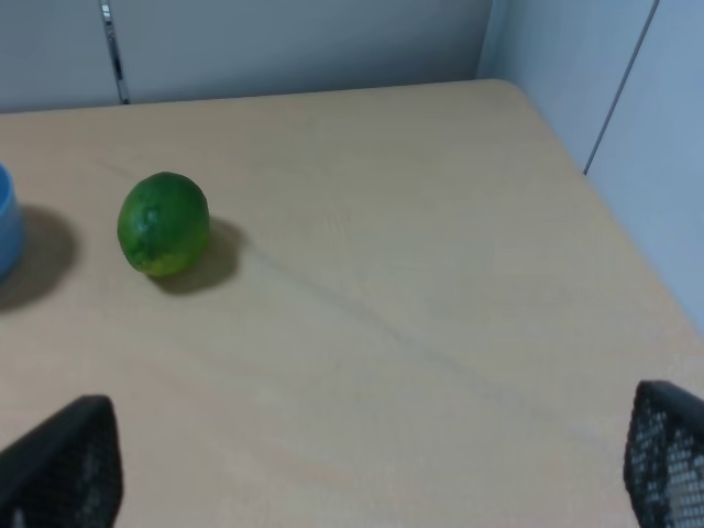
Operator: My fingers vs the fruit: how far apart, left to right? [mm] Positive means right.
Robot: -123
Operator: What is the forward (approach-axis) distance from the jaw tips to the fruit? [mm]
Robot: 348
